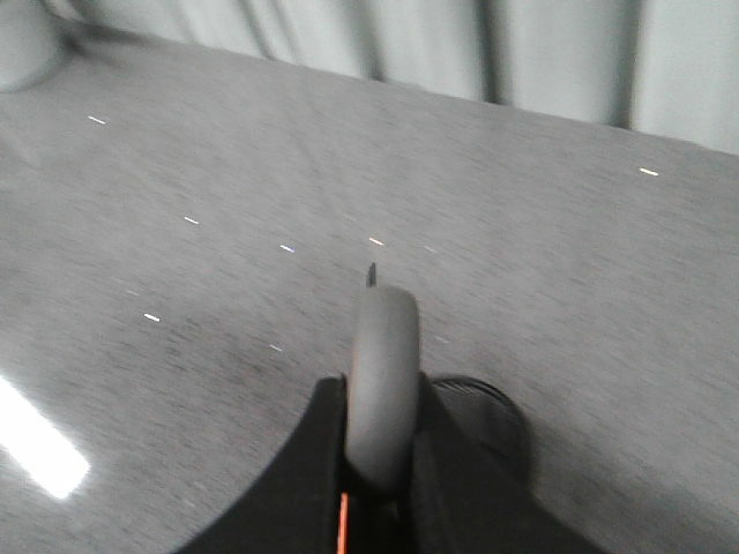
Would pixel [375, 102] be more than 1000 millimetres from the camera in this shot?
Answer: No.
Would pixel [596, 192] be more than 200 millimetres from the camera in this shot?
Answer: Yes.
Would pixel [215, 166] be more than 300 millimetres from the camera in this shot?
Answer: Yes.
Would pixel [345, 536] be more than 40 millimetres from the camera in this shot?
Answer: Yes.
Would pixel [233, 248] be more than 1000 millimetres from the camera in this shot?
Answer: No.
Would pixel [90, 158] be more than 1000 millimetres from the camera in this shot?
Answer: No.
